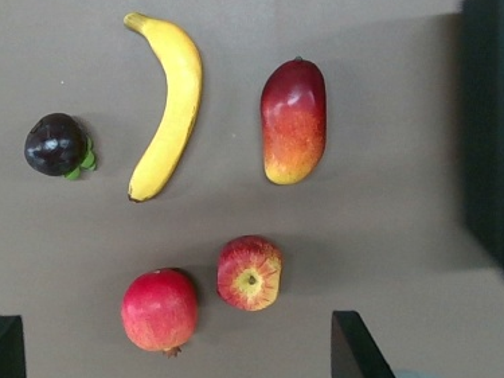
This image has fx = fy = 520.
Once the photo is flipped top to bottom, which side of the frame holds the banana, right or left? Answer: left
Which appears later when sweeping across the photo from left to right, the plain red round fruit at column 160, row 303 or the apple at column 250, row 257? Answer: the apple
If a robot sorting these two by position mixed up its rule and ordered them right-to-left instead of left-to-right, which comes first, the apple or the plain red round fruit at column 160, row 303? Answer: the apple
For someone behind the camera facing the same way, is the banana on their left-hand side? Answer: yes
